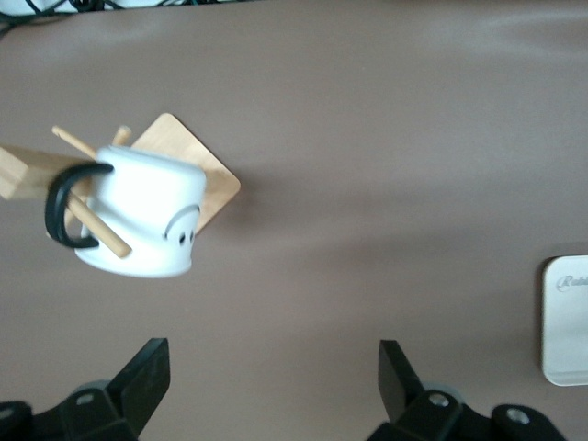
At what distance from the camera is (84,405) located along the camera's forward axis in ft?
0.331

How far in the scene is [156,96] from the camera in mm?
540

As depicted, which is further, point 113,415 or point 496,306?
point 496,306

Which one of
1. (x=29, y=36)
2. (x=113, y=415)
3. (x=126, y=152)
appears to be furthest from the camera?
(x=29, y=36)

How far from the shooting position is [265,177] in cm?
55.7

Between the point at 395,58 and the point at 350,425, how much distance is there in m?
0.602

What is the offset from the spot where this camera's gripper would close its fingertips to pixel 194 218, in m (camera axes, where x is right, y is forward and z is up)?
(-0.078, 0.143, 0.068)

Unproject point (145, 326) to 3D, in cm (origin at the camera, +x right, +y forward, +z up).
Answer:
(-24.3, 56.8, -16.4)

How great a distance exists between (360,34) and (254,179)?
0.908 ft

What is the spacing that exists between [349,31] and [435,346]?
0.524 metres

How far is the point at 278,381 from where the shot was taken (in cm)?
58.4

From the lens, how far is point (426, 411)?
9.9cm

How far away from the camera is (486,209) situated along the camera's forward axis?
1.887 ft

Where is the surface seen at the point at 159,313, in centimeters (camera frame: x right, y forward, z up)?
(-22.0, 56.7, -14.3)

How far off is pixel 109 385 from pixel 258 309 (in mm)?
463

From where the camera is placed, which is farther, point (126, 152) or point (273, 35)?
point (273, 35)

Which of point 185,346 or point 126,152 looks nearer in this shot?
point 126,152

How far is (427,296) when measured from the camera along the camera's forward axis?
58.3cm

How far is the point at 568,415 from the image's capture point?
1.999 ft

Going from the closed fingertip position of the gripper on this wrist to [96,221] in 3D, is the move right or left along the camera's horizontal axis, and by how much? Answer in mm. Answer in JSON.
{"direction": "left", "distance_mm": 123}

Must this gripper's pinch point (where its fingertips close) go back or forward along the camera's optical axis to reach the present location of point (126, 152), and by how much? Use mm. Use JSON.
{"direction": "forward", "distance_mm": 121}

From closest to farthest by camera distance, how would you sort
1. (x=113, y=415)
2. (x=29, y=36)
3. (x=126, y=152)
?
(x=113, y=415)
(x=126, y=152)
(x=29, y=36)

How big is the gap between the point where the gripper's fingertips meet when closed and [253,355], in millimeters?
445

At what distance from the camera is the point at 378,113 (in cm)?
55.6

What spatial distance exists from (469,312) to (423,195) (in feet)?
0.695

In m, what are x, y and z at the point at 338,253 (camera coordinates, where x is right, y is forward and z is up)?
(0.067, 0.571, -0.046)

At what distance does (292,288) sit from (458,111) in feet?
1.268
